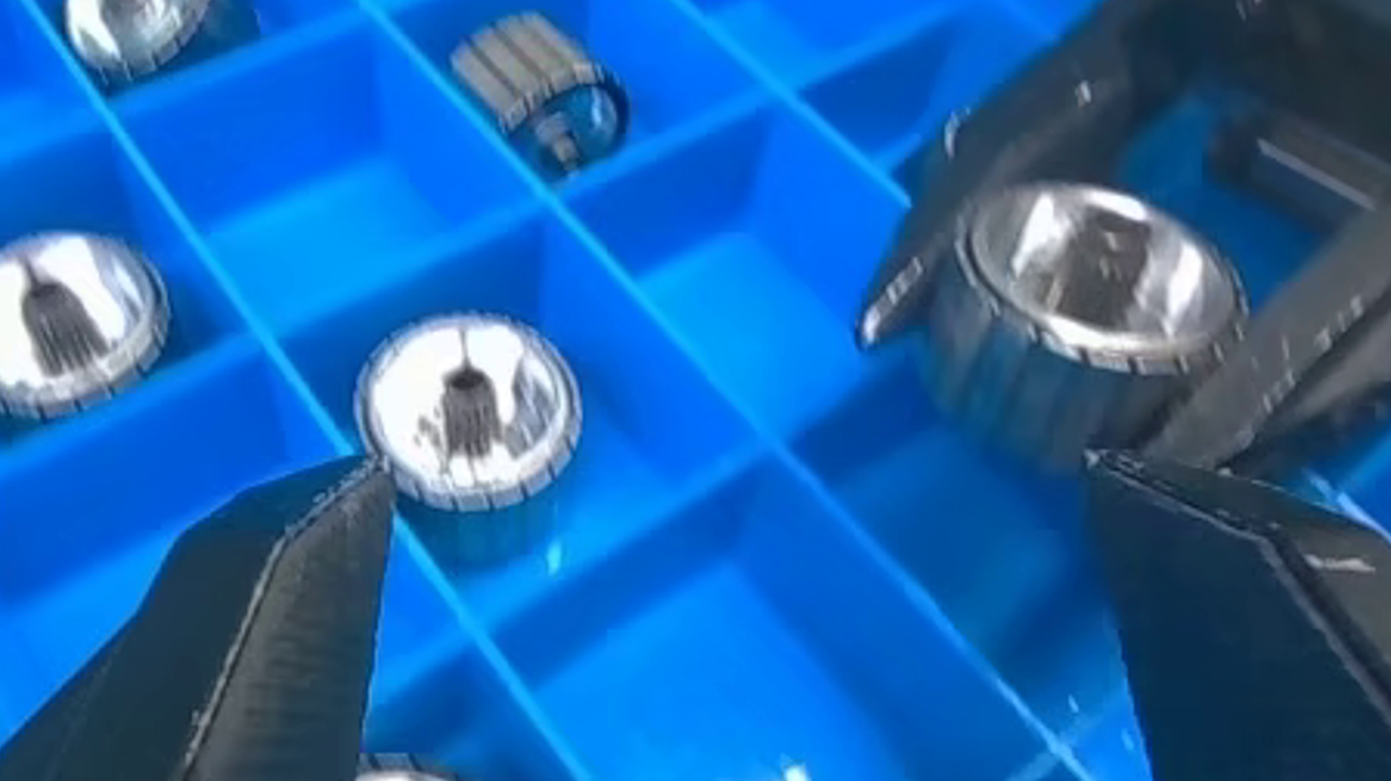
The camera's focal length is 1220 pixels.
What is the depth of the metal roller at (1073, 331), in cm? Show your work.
Physical size ≈ 3.5 cm
Opposite edges: (1014, 450), (1139, 201)
Apparent size = √((1139 − 1014)² + (450 − 201)²) = 279 px
Distance = focal length × physical size / apparent size = 1220 × 3.5 / 279 = 15.3 cm
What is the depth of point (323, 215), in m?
0.235
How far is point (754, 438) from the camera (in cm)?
18.1
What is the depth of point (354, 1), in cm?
22.6
